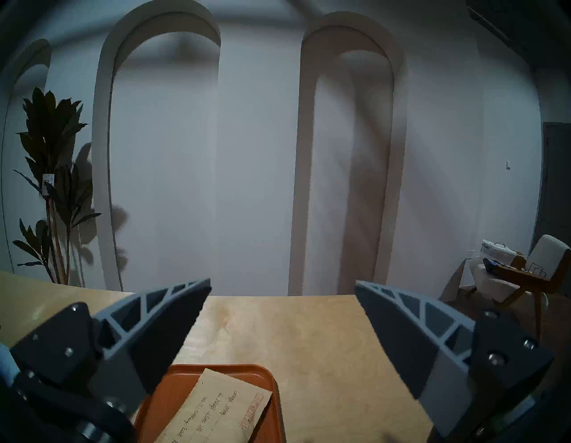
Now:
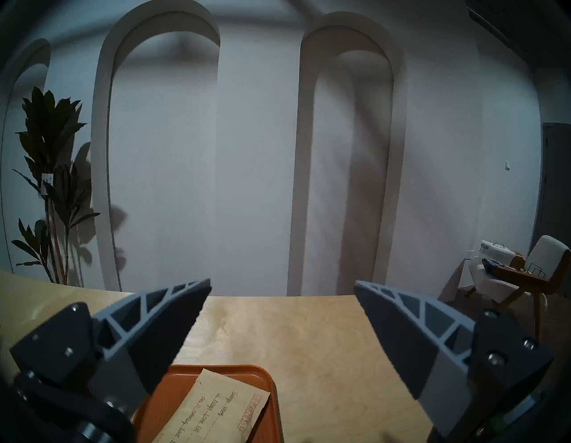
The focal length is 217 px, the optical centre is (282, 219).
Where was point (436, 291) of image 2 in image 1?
[436, 291]
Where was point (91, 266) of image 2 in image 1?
[92, 266]
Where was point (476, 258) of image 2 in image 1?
[477, 258]
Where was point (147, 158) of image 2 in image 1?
[148, 159]
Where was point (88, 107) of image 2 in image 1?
[88, 107]
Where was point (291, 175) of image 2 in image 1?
[292, 175]
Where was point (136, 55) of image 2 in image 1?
[137, 56]
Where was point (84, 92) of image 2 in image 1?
[85, 92]
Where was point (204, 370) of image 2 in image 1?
[206, 369]
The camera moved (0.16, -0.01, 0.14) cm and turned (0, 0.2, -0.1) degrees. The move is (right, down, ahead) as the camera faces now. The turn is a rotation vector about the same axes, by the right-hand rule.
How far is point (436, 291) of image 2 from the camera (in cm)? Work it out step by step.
Match in image 1: (436, 291)
Lens distortion: too large to triangulate
Depth ~ 182.8 cm
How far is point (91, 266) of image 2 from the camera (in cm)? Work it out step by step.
Match in image 1: (92, 266)
Lens distortion: too large to triangulate
Depth ~ 132.1 cm
